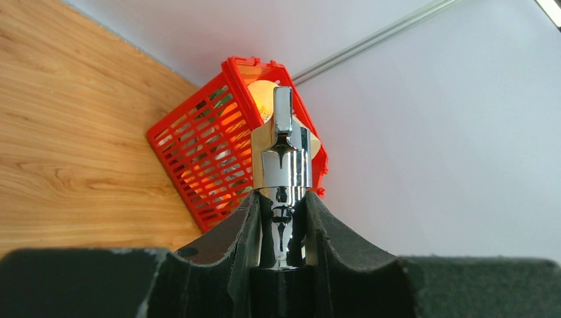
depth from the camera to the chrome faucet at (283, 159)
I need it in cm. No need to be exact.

12 cm.

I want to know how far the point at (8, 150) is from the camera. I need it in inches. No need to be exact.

13 in.

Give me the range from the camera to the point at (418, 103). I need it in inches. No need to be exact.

33 in.

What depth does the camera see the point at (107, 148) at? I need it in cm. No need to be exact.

46 cm.

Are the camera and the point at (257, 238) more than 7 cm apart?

Yes.

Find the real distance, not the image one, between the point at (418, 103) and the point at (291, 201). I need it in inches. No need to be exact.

33 in.

